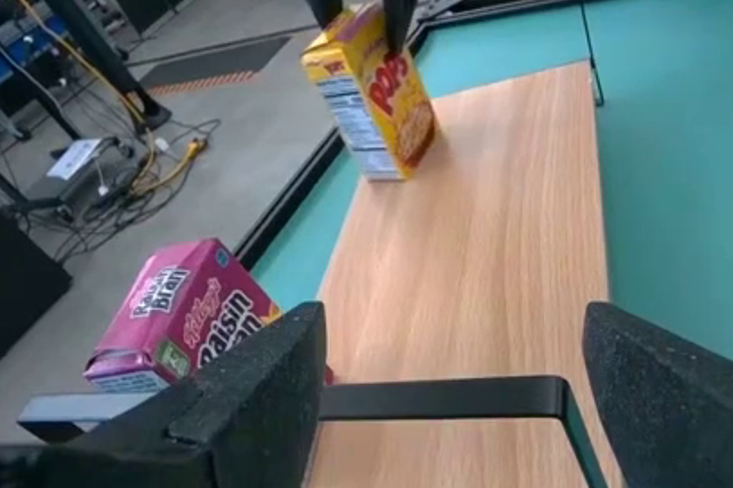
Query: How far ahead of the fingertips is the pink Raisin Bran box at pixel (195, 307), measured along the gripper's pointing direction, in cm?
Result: 13.3 centimeters from the fingertips.
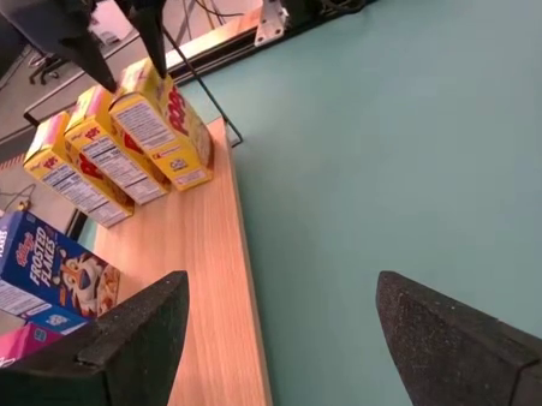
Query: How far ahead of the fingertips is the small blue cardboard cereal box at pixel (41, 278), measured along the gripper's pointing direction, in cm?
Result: 18.9 centimeters from the fingertips.
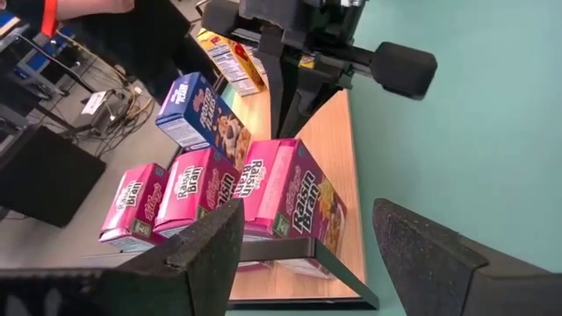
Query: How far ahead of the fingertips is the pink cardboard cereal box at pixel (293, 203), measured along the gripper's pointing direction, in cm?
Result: 7.3 centimeters from the fingertips.
